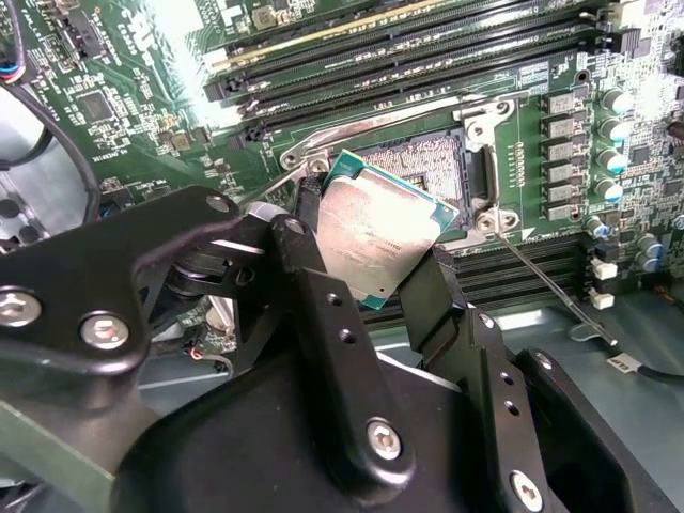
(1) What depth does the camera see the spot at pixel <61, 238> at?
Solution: The spot at pixel <61, 238> sits about 2.9 inches away.
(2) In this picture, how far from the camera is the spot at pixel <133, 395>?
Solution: The camera is 2.6 inches from the spot at pixel <133, 395>.
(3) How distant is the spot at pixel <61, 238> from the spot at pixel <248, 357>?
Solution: roughly 1.9 inches
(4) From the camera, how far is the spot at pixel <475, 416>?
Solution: Depth: 3.4 inches.
